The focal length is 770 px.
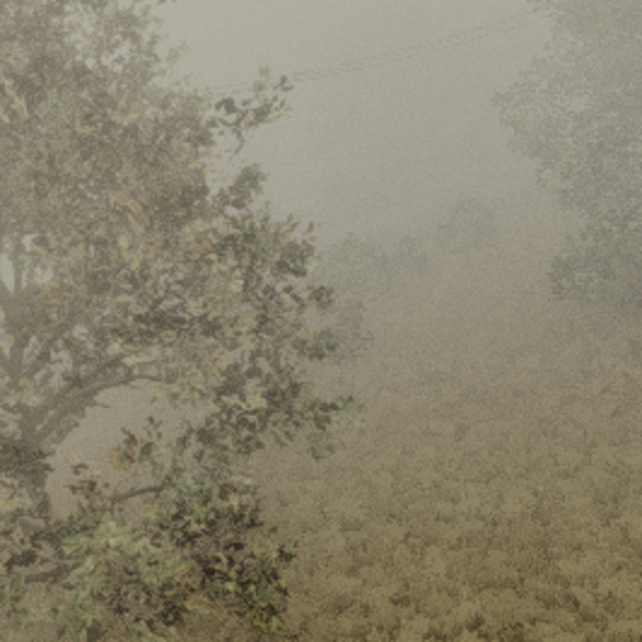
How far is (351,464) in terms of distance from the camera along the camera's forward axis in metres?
21.3

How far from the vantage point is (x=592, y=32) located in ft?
94.3

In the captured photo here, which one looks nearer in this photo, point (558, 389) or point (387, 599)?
point (387, 599)

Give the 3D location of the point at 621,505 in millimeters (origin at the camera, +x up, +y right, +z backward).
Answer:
(-4004, 6283, -17532)

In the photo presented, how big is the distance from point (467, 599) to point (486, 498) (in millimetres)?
3633

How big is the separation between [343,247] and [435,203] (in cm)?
2581

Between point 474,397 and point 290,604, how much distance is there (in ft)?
35.5

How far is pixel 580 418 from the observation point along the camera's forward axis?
2156 centimetres

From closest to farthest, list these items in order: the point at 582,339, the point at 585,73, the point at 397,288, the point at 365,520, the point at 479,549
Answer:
the point at 479,549
the point at 365,520
the point at 582,339
the point at 585,73
the point at 397,288

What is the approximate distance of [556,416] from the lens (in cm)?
2227

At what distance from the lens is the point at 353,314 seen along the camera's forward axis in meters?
29.4

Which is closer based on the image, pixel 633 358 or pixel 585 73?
pixel 633 358

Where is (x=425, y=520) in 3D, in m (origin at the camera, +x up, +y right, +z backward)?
(-4.64, 2.31, -18.21)

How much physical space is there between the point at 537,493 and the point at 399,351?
10306 millimetres

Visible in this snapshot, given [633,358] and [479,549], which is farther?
[633,358]

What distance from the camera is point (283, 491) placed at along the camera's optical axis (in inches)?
783

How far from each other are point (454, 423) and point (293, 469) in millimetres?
4840

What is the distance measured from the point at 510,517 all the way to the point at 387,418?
715 centimetres

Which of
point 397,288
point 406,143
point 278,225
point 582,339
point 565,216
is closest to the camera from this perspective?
point 278,225
